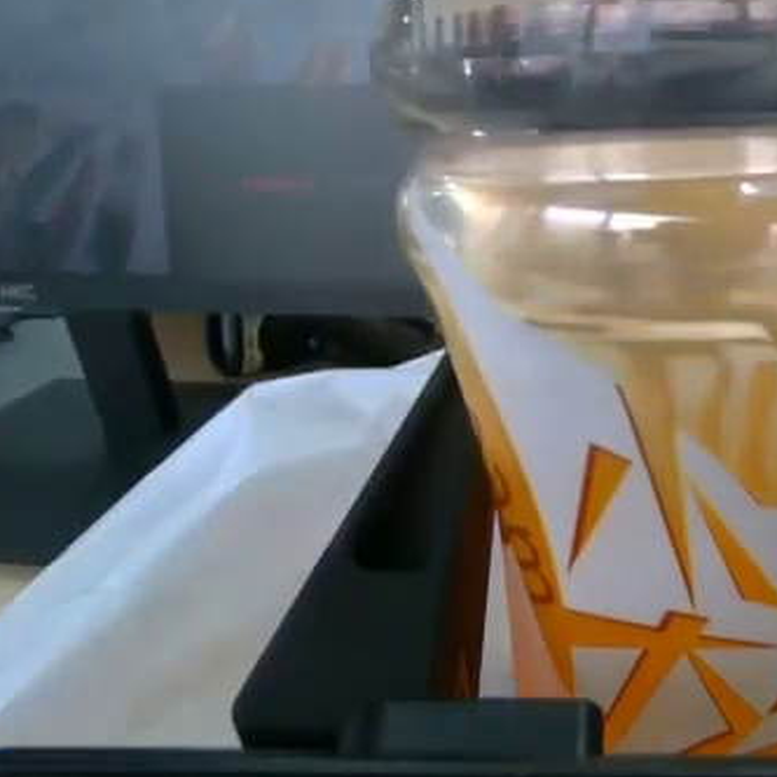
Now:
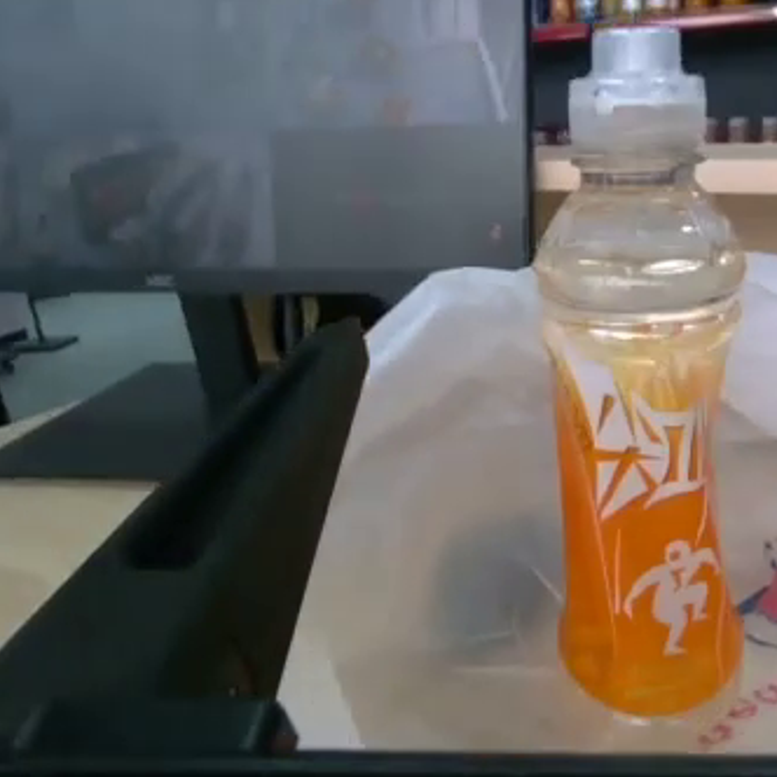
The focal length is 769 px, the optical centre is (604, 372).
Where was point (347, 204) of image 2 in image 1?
[262, 193]
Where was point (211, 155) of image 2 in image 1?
[80, 121]
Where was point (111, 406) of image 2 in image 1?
out of view
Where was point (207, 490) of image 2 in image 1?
on the gripper
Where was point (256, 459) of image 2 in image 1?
on the gripper
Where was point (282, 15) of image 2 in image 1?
out of view
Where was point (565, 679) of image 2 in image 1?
out of view
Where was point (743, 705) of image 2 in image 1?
out of view
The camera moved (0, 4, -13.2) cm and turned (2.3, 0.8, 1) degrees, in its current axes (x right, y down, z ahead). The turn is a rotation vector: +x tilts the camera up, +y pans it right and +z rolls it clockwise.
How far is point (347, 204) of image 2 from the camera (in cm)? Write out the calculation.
Same point in image 1: (262, 193)
Lens distortion: small
Corrected for the turn = (262, 193) rotated by (-2.3, -0.8, -1) degrees = (249, 230)
Disparity in x = 249 − 347 = -98 px
Pixels from centre = 249 − 604 = -355 px
Depth = (focal length × move right − pixels from centre × move ahead) ÷ disparity = (769 × 0 − (-355) × (-13.2)) ÷ (-98) = (0 − 4686) ÷ (-98) = -4686 ÷ (-98) = 47.8 cm
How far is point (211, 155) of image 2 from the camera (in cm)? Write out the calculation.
Same point in image 1: (80, 121)
Lens distortion: small
Corrected for the turn = (80, 121) rotated by (-2.3, -0.8, -1) degrees = (67, 162)
Disparity in x = 67 − 211 = -144 px
Pixels from centre = 67 − 604 = -537 px
Depth = (focal length × move right − pixels from centre × move ahead) ÷ disparity = (769 × 0 − (-537) × (-13.2)) ÷ (-144) = (0 − 7088.4) ÷ (-144) = -7088.4 ÷ (-144) = 49.2 cm
